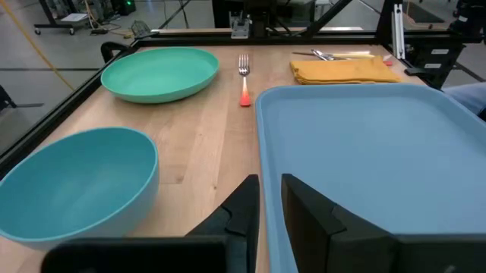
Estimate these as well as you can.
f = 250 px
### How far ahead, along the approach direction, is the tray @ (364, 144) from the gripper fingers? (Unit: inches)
about 10.5 inches

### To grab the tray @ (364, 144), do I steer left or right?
right

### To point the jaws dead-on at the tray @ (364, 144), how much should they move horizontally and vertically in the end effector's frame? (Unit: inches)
right by 7.1 inches, down by 3.4 inches

